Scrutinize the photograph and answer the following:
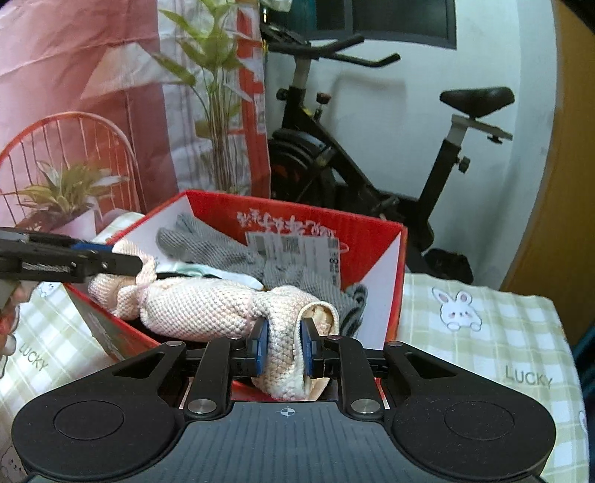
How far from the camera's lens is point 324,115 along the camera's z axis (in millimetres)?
1150

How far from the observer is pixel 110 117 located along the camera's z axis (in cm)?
48.8

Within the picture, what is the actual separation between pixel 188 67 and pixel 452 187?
1055mm

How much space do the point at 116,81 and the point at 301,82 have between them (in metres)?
0.647

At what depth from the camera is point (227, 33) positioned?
2.025 ft

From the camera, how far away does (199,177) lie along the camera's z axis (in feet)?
2.588

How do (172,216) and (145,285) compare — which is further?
(172,216)

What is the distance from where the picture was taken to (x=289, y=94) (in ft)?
2.969

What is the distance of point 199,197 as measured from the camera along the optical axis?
0.373 meters

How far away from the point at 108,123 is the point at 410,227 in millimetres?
964

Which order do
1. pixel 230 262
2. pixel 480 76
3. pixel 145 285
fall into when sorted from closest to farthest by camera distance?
pixel 145 285 → pixel 230 262 → pixel 480 76

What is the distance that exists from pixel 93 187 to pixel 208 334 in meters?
0.590

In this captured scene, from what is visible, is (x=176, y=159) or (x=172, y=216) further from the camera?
(x=176, y=159)

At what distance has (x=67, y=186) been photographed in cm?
46.6

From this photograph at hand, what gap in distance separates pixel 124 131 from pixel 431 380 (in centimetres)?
72.3

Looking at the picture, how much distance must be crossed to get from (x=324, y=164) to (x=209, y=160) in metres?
0.413

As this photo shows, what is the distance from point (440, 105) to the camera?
2.729ft

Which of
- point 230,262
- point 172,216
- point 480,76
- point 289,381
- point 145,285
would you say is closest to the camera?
point 289,381

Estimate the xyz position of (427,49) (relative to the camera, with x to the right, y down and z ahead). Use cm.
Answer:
(55.2, -81.5, 73.6)

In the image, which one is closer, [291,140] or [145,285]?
[145,285]

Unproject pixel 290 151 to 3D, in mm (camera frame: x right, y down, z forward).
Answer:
(20, -417, 1016)

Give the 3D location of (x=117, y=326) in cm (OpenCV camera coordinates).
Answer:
(-12.7, 5.1, 17.9)

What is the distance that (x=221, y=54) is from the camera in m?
0.647
